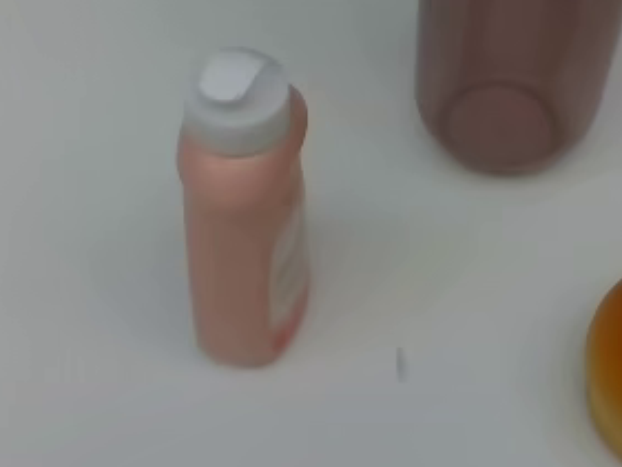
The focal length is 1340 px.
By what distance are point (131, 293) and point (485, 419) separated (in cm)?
12.0

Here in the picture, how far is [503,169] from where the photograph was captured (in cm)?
45.8

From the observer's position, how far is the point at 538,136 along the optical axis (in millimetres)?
443

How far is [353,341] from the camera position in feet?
1.397

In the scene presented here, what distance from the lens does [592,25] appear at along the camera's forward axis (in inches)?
15.61

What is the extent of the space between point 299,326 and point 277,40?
126mm

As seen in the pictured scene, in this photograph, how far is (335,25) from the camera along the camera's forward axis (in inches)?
19.95

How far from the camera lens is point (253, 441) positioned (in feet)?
1.330

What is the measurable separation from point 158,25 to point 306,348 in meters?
0.151

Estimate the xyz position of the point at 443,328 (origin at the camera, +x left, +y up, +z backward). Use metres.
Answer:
(-0.043, -0.030, -0.429)

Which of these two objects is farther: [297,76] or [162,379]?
[297,76]

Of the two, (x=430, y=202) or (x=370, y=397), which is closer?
(x=370, y=397)

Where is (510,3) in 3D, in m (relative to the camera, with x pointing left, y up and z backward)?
(-0.057, 0.066, -0.384)

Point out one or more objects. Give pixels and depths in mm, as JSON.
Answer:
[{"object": "purple cup", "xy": [527, 9], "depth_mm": 385}, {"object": "pink bottle", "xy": [244, 218], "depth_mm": 353}]

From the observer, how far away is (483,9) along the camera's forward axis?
39.2 centimetres

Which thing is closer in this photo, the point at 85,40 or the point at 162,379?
the point at 162,379

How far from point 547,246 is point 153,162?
0.454 feet

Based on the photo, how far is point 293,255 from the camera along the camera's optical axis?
385 mm
